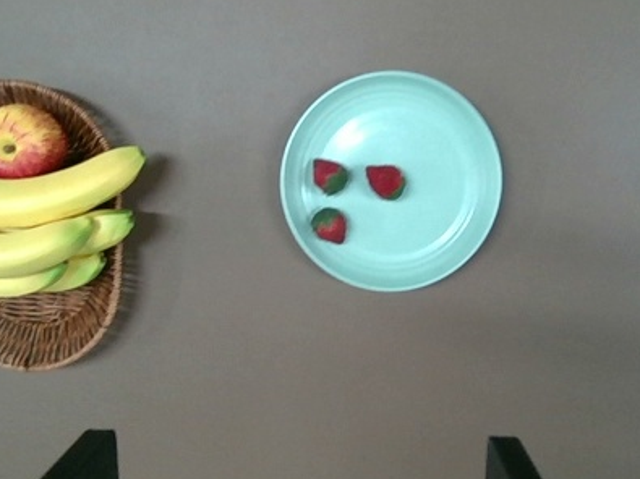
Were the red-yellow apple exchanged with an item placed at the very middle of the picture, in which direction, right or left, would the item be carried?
left
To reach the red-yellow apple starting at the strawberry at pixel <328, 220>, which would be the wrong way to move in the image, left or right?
right
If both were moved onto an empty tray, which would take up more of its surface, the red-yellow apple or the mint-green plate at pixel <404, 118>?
the mint-green plate
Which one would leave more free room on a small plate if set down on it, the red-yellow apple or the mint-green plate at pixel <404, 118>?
the red-yellow apple
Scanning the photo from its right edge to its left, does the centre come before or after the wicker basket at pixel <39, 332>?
before
